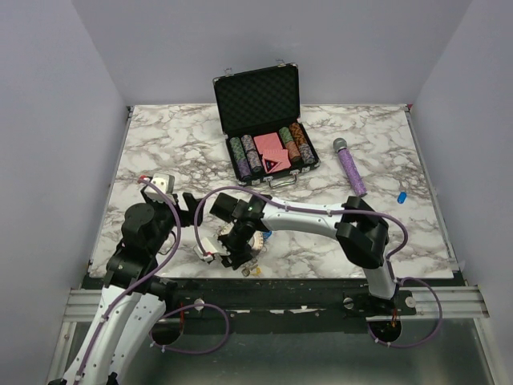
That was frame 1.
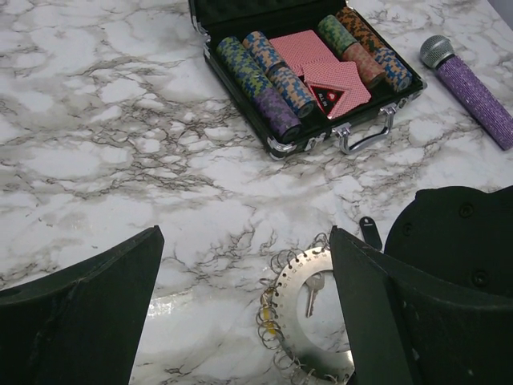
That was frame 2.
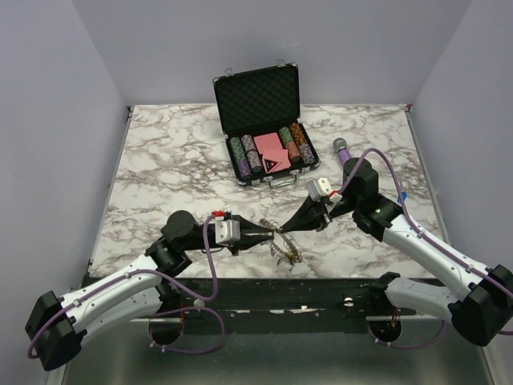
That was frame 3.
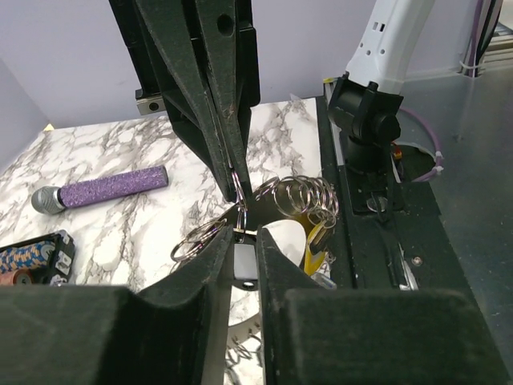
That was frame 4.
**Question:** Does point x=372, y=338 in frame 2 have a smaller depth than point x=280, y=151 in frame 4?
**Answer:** Yes.

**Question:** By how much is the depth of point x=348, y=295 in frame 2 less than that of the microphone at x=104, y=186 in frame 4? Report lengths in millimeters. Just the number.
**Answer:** 421

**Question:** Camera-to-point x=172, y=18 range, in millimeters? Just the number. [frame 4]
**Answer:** 141

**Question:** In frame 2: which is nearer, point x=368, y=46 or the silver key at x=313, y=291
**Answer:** silver key at x=313, y=291

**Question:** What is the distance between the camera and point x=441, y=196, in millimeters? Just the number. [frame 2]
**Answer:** 135

